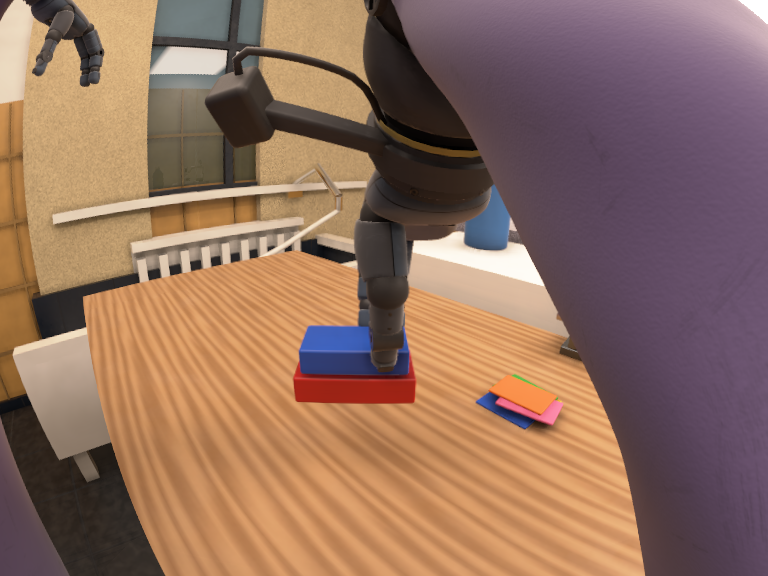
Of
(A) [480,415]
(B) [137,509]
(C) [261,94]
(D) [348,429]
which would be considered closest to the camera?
(C) [261,94]

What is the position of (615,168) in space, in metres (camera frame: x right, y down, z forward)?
(0.026, -0.013, 0.034)

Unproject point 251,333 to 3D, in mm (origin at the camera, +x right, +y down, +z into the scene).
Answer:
(-177, 61, 470)

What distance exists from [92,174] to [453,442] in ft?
5.852

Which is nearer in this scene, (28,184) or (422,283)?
(422,283)

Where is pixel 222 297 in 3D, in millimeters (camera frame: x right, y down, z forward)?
(-275, 16, 589)

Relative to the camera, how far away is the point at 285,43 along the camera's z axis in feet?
5.697

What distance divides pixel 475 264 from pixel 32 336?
196.7cm

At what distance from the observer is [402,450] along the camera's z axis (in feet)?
0.927

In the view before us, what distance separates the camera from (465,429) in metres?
0.308

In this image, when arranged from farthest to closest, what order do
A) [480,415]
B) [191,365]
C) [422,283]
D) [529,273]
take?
[422,283] → [529,273] → [191,365] → [480,415]

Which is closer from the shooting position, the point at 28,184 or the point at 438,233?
the point at 438,233

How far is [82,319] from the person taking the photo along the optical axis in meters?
1.331

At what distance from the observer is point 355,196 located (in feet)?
8.037

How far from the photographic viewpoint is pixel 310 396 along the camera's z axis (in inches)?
9.13

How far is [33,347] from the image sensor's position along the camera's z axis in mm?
742

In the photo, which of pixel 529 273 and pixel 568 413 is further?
pixel 529 273

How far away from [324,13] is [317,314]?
2.186 meters

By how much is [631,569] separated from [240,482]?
28.4 cm

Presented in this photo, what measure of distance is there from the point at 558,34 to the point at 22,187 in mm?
1963

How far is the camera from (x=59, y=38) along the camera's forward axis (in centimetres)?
24.8

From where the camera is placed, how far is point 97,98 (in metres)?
1.144

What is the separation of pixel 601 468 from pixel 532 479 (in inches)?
2.62
